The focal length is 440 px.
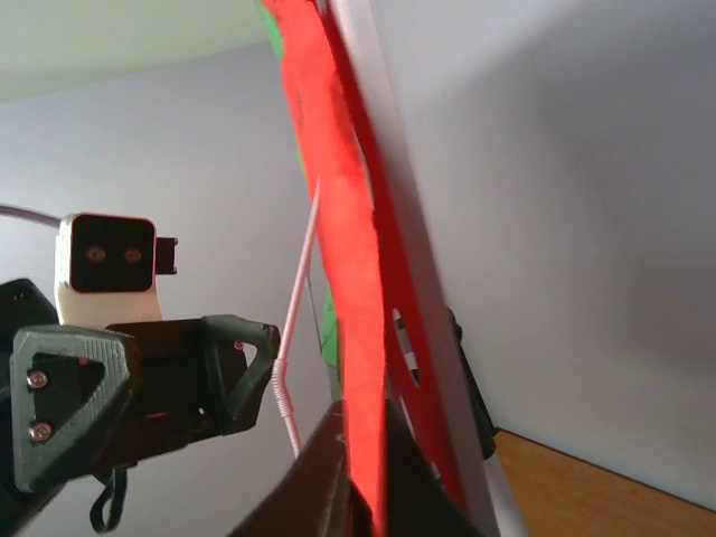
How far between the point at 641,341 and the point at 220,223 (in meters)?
0.68

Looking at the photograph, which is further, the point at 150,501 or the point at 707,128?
the point at 150,501

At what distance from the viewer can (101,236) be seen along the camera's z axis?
0.23 meters

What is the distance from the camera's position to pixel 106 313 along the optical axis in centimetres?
22.6

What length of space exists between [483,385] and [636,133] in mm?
631

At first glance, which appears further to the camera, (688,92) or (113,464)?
(688,92)

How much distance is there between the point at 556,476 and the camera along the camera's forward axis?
0.79 meters

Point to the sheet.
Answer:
(341,224)

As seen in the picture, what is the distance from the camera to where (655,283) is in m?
0.56

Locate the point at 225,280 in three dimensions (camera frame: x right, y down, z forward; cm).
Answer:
(-23.2, 2.4, 77.0)

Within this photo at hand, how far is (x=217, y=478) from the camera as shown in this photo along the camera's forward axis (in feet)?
2.48

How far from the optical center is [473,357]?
0.96 m

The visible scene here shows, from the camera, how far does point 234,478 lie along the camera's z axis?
771mm

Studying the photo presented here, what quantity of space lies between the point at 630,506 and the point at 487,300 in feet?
1.29

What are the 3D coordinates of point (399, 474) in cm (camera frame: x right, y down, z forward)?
(0.6, 3.0, 6.3)

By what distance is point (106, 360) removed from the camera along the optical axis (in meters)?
0.15

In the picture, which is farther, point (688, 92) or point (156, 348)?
point (688, 92)

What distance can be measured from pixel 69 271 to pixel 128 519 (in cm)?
65.8
